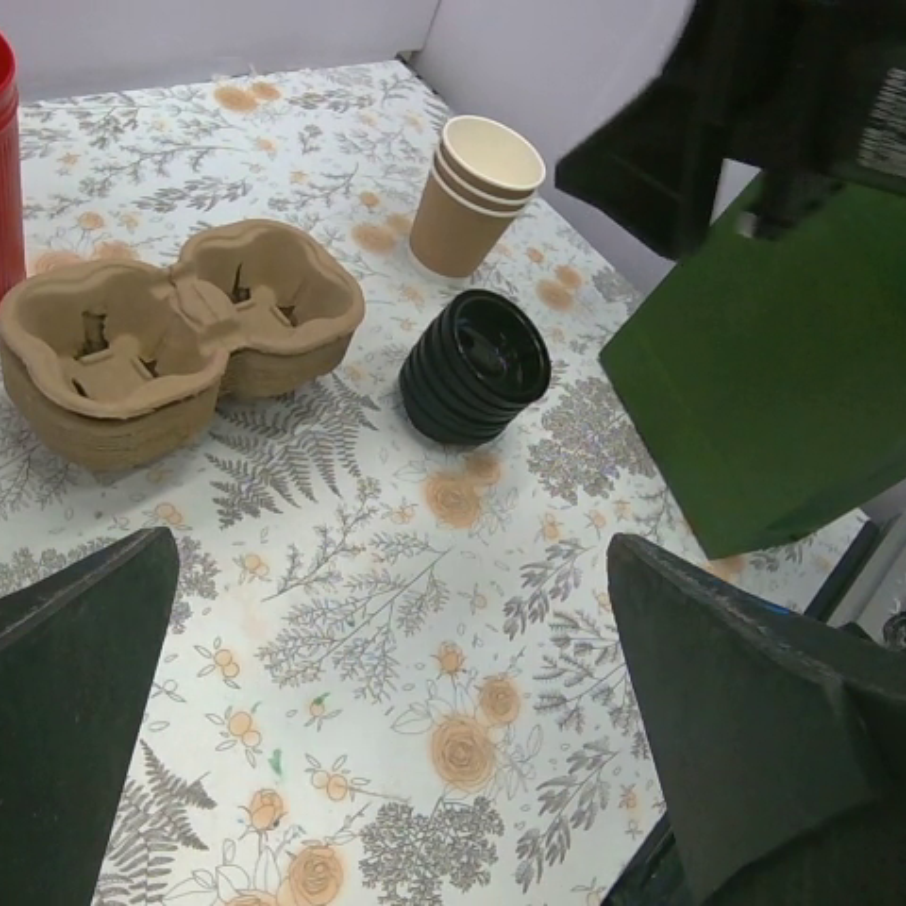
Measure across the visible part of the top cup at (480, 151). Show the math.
Real span ≈ 8.7 cm
Edge pixels: (441, 132), (541, 182)
Span in pixels = √((541 - 441)² + (182 - 132)²) = 112 px
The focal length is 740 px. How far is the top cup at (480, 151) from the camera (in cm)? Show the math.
Distance from the camera = focal length · real span / span in pixels = 740 · 8.7 / 112 = 57.5 cm
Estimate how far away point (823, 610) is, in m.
0.599
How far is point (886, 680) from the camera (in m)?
0.076
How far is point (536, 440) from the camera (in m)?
0.586
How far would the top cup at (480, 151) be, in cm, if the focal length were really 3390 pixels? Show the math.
Distance from the camera = focal length · real span / span in pixels = 3390 · 8.7 / 112 = 263.3 cm
